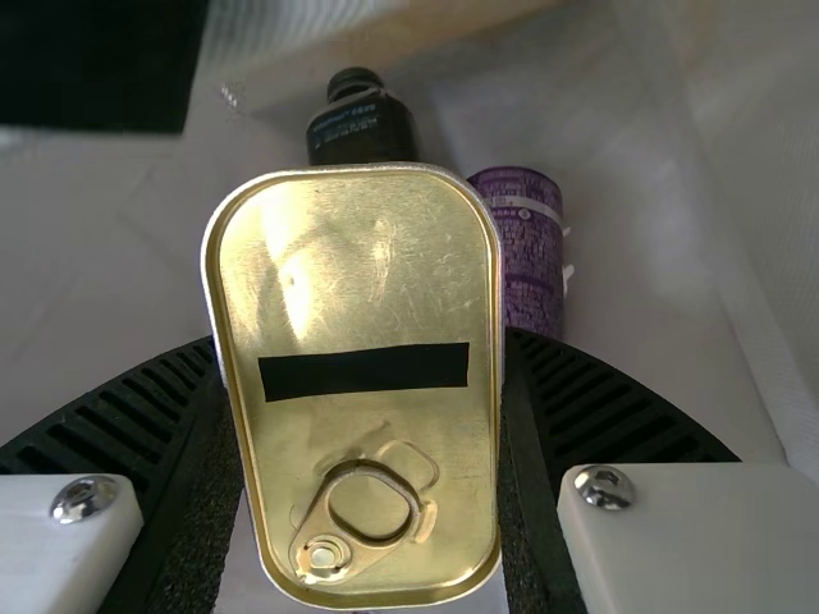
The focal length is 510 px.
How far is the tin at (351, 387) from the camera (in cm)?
10.1
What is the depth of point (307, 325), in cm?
9.7
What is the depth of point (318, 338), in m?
0.10
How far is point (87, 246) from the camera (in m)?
0.41
